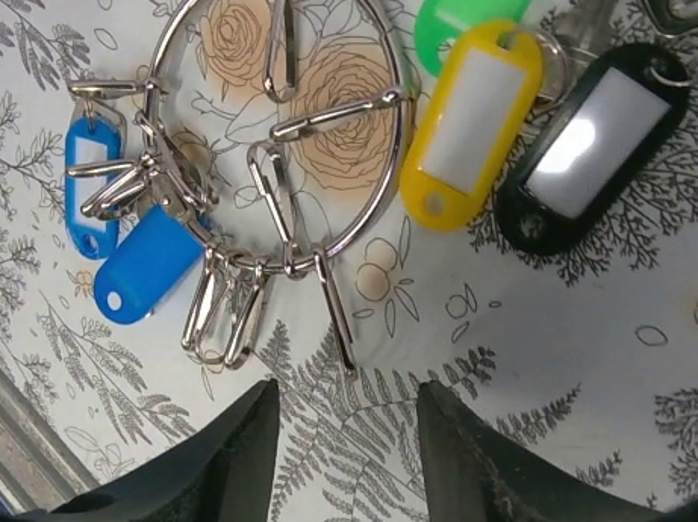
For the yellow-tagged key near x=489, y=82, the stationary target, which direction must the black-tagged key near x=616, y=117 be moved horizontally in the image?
left
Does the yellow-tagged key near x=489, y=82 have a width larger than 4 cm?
no
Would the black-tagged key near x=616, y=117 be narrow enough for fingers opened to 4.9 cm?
yes
